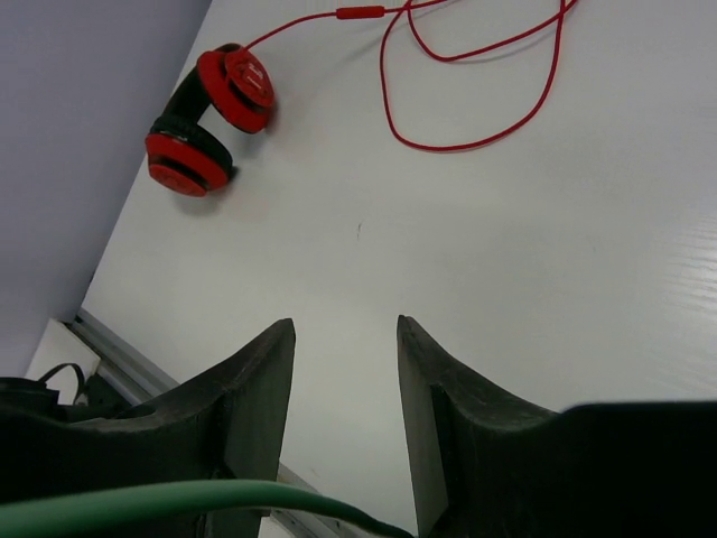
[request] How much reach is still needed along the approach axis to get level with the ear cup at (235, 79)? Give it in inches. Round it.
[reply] About 12 inches, forward only.
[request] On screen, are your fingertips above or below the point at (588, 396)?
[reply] The fingertips appear above the point at (588, 396) in the image.
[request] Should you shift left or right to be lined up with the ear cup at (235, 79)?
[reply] Left, that's it.
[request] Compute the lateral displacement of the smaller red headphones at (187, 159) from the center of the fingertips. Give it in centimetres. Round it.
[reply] 16 centimetres left.
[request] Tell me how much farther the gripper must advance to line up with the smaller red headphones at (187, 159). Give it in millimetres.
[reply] 273 millimetres ahead.
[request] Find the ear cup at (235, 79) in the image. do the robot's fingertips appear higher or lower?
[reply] The robot's fingertips are lower in the image.
